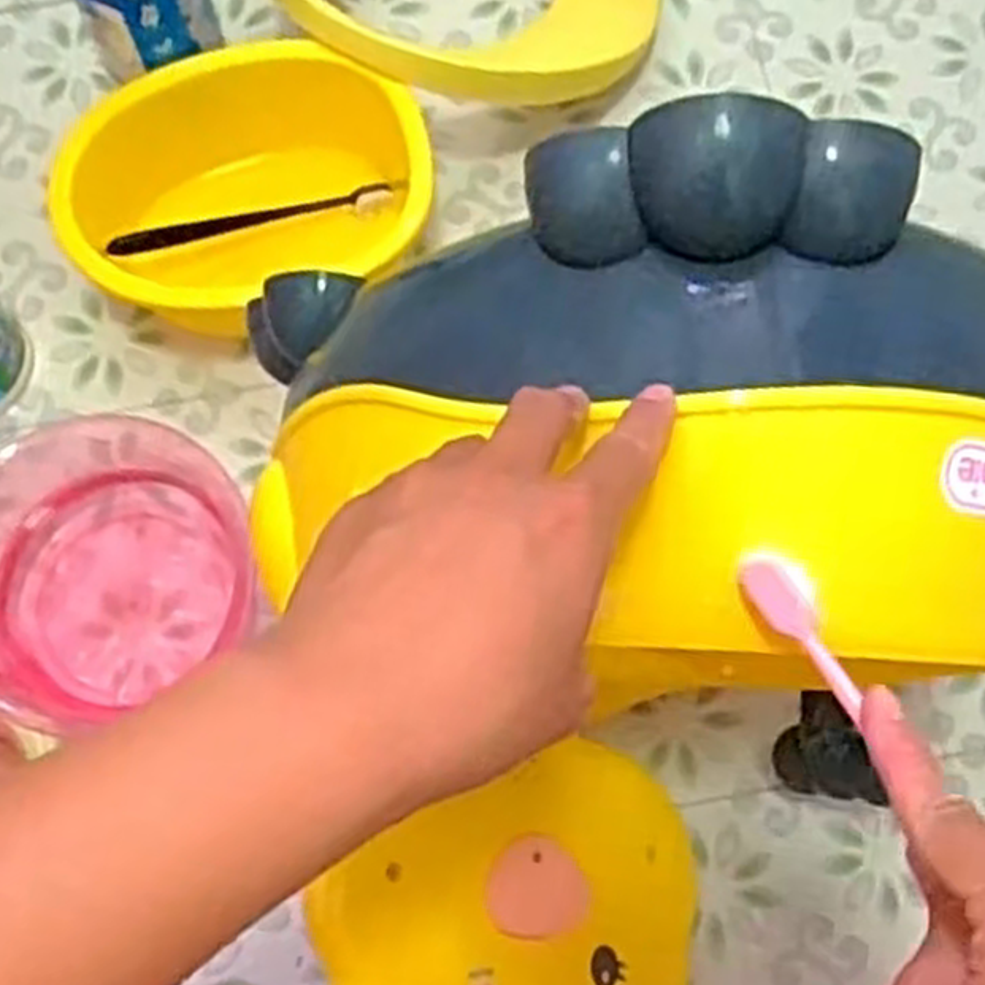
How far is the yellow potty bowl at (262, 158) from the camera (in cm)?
73.4
